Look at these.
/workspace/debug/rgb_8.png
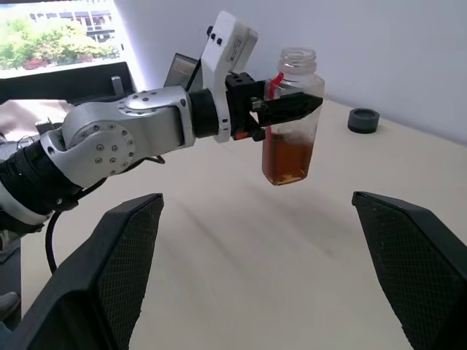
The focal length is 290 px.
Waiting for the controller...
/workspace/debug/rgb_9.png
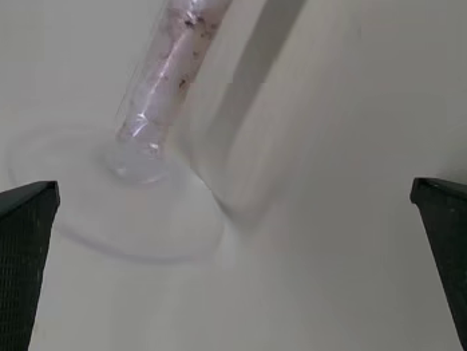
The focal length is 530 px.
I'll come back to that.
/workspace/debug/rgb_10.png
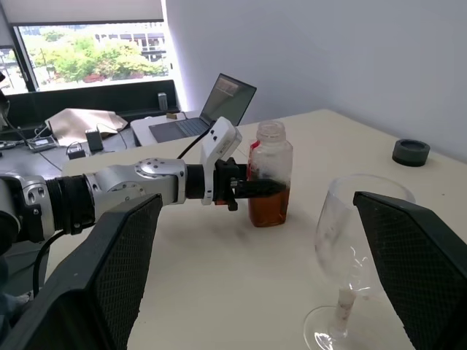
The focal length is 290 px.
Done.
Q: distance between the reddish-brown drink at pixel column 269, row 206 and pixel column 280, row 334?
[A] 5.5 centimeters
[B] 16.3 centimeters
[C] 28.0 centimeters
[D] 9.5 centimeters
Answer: [B] 16.3 centimeters
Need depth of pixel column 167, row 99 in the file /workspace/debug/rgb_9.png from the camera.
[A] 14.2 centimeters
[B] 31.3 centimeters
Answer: [A] 14.2 centimeters
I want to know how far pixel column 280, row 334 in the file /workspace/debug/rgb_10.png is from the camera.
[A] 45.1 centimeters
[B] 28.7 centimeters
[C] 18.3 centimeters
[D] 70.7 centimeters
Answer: [B] 28.7 centimeters
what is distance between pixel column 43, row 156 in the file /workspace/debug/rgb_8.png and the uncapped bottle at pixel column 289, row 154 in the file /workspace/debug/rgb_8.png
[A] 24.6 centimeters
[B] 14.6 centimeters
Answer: [A] 24.6 centimeters
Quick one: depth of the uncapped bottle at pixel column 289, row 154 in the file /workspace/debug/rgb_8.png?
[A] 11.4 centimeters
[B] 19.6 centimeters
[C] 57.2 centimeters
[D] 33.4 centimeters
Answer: [D] 33.4 centimeters
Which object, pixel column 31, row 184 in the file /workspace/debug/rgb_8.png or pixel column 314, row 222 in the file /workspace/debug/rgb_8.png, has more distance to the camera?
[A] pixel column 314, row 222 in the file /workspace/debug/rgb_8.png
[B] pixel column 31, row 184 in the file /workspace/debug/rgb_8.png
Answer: [A] pixel column 314, row 222 in the file /workspace/debug/rgb_8.png
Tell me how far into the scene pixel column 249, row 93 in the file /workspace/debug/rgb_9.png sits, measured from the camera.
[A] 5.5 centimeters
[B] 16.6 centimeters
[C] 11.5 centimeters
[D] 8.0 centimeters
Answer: [B] 16.6 centimeters
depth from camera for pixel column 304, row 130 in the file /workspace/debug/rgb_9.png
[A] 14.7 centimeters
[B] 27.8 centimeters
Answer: [A] 14.7 centimeters
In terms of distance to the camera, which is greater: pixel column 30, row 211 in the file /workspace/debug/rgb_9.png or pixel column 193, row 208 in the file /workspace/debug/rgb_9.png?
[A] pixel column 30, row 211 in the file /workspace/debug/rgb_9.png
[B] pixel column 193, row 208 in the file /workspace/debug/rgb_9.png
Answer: [B] pixel column 193, row 208 in the file /workspace/debug/rgb_9.png
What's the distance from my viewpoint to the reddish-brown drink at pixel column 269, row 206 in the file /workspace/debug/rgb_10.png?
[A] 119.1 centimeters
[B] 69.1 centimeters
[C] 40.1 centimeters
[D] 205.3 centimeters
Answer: [C] 40.1 centimeters
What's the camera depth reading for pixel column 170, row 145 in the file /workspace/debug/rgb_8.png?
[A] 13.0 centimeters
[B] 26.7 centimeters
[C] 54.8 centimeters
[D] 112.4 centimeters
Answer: [B] 26.7 centimeters
